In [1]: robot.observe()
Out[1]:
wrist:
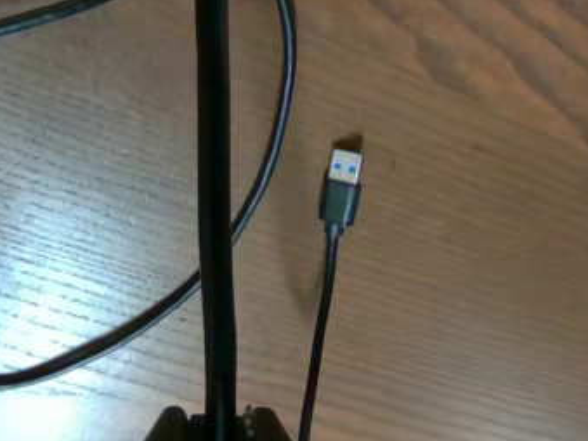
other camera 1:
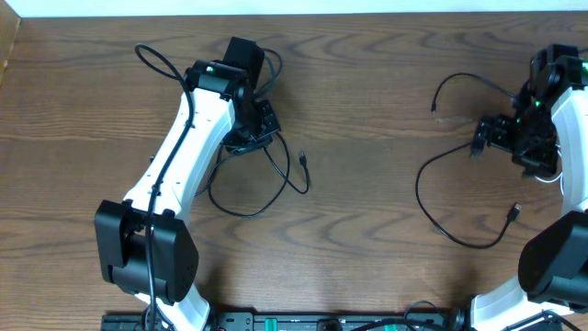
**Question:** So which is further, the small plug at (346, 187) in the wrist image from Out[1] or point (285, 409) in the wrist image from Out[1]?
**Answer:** point (285, 409) in the wrist image from Out[1]

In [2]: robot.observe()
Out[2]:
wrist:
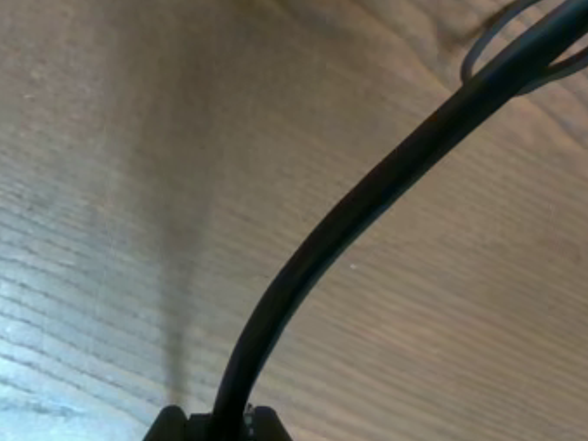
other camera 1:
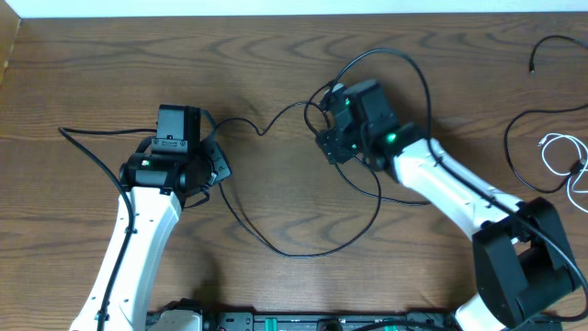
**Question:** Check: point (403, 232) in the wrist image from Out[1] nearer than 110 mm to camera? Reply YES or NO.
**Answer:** NO

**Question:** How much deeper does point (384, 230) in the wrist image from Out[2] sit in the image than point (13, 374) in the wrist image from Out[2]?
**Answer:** 47 mm

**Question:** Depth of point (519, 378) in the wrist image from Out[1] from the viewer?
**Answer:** 319 mm

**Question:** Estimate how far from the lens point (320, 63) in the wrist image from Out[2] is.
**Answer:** 238 mm

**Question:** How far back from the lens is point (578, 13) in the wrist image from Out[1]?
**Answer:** 238 mm

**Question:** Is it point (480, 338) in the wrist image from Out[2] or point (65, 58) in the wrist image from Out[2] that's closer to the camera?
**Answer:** point (65, 58) in the wrist image from Out[2]

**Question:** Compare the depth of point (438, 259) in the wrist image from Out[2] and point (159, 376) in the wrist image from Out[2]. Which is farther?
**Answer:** point (438, 259) in the wrist image from Out[2]

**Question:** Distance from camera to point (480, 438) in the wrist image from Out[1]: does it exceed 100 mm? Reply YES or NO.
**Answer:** YES

